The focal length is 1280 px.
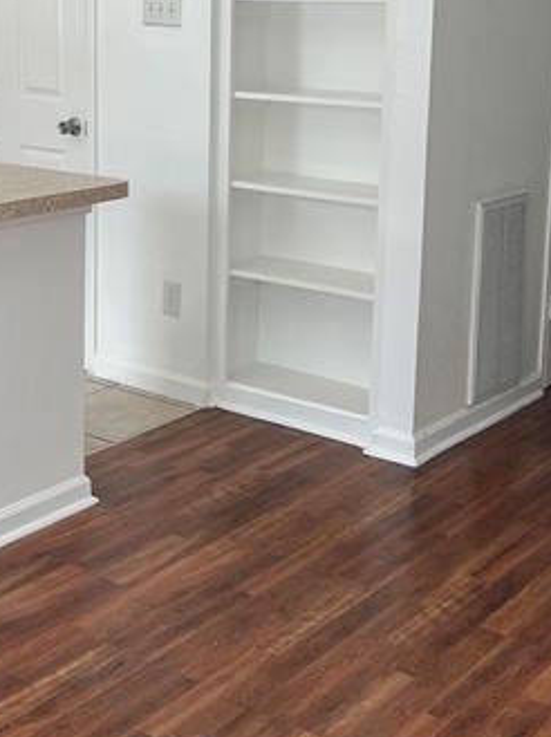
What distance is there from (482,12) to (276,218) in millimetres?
1066

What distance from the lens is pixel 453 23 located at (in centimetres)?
375

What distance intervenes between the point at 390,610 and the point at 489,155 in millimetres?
1635

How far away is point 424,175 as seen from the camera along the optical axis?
380 centimetres

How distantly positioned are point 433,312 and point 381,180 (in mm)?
439

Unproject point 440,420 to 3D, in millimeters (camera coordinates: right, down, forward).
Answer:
(522, 157, 4155)

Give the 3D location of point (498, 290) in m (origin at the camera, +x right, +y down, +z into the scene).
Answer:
(0.74, -0.26, 4.28)

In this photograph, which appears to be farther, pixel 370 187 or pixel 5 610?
pixel 370 187

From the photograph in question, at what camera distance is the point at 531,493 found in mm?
3872

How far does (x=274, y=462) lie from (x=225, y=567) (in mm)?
732

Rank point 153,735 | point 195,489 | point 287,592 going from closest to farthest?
point 153,735
point 287,592
point 195,489

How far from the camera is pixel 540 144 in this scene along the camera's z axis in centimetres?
442

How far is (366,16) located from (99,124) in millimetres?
1029

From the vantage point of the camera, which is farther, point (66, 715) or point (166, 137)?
point (166, 137)

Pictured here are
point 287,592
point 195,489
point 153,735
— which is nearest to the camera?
point 153,735

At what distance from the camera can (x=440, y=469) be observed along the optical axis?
13.2ft

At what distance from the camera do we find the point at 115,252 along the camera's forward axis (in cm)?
459

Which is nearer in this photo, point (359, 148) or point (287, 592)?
point (287, 592)

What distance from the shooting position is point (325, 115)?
171 inches

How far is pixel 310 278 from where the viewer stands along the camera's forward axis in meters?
4.24

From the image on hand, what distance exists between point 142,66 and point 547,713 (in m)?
2.54

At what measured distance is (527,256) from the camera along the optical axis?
4482mm

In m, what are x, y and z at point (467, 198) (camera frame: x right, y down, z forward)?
(0.61, -0.54, 4.04)
